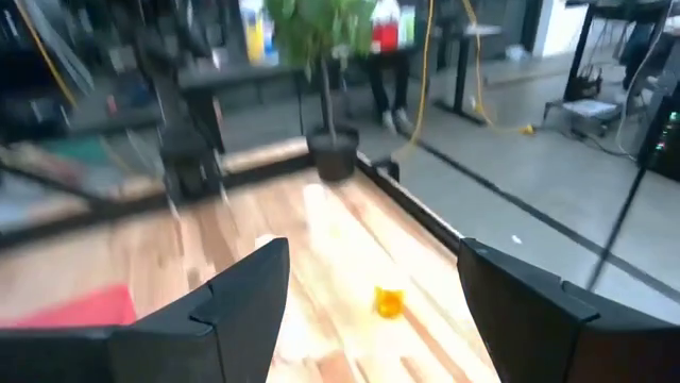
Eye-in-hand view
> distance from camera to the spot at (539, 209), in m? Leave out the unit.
2.07
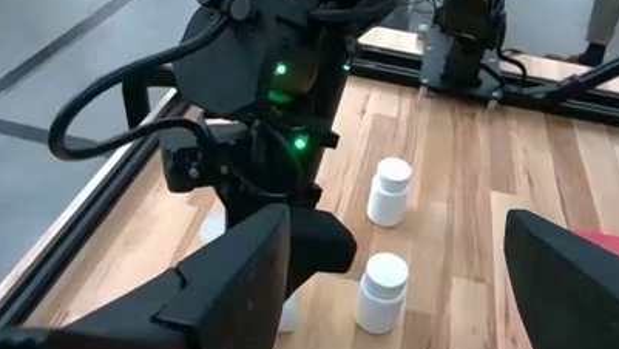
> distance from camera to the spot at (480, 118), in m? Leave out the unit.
0.72
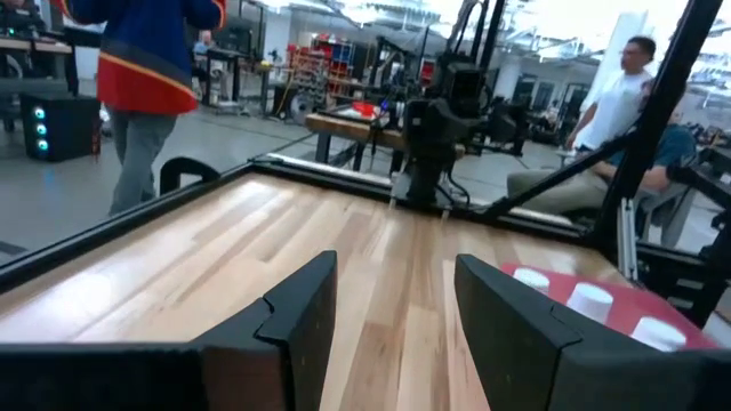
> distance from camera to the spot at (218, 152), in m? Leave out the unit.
3.65
